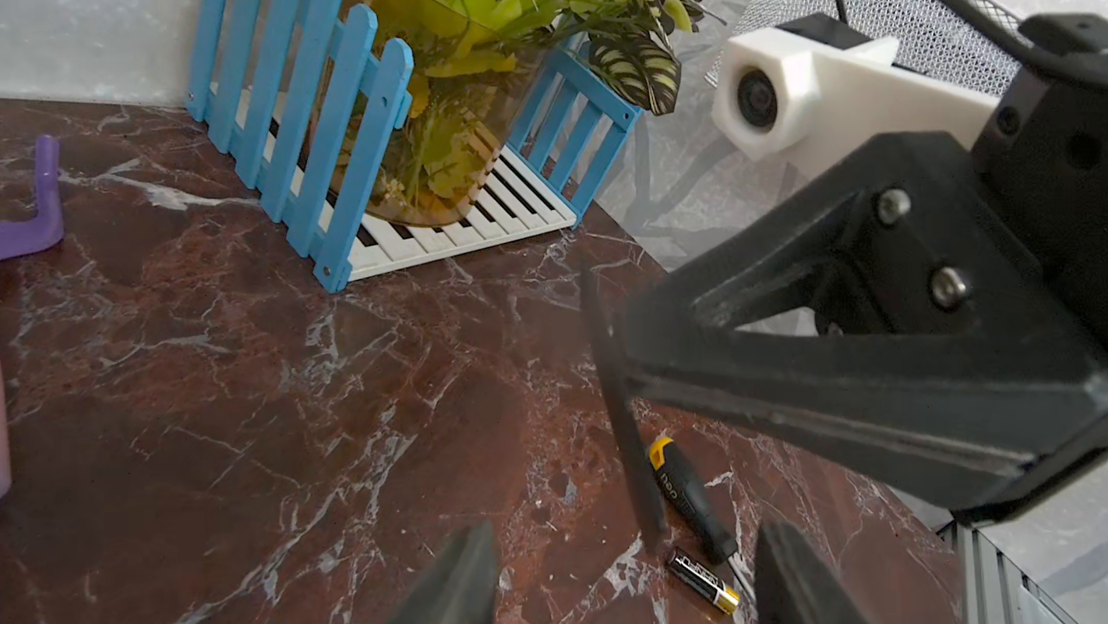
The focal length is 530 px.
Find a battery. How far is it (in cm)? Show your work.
Pixel: (701, 579)
Opposite edges: (672, 556), (737, 608)
Apparent span = √((737 - 672)² + (608 - 556)²) = 83 px
Physical span ≈ 5.2 cm
Distance = focal length × physical span / apparent span = 530 × 5.2 / 83 = 33.2 cm
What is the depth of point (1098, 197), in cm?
9.7
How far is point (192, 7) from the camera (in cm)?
41.1
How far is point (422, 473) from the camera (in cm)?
30.2
